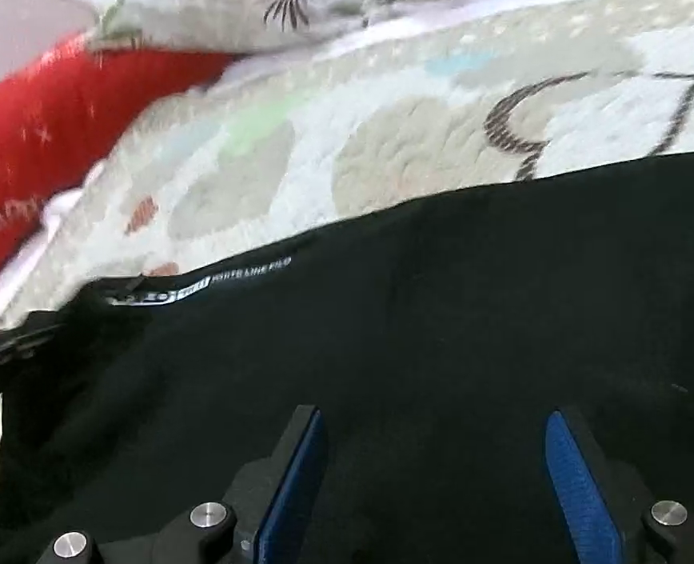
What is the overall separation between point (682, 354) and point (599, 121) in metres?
0.141

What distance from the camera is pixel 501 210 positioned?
8.06 inches

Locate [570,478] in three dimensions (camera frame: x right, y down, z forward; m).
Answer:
(0.046, 0.042, 0.091)

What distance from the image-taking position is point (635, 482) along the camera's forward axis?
0.247 feet

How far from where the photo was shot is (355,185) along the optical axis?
0.286 metres

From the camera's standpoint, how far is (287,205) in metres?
0.310

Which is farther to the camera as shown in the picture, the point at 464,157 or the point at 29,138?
the point at 29,138

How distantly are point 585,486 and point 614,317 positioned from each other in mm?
86

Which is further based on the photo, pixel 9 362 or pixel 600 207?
pixel 9 362

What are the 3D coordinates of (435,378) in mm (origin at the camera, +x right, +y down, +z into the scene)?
(31, 34, 171)

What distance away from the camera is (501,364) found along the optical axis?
0.533 feet

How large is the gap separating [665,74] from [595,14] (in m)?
0.133

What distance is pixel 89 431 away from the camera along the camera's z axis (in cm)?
22.4

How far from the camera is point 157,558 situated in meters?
0.066

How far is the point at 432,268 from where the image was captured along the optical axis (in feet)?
0.664

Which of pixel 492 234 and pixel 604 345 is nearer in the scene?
pixel 604 345

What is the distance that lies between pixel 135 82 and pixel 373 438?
631 millimetres

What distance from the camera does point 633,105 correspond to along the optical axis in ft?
0.696

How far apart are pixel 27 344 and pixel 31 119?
0.521 meters

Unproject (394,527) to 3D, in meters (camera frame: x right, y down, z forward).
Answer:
(0.013, 0.078, 0.143)

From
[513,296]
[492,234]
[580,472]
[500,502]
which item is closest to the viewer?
[580,472]

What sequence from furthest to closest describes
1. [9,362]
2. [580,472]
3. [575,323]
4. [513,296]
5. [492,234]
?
[9,362], [492,234], [513,296], [575,323], [580,472]

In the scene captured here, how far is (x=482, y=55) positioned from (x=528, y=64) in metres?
0.046
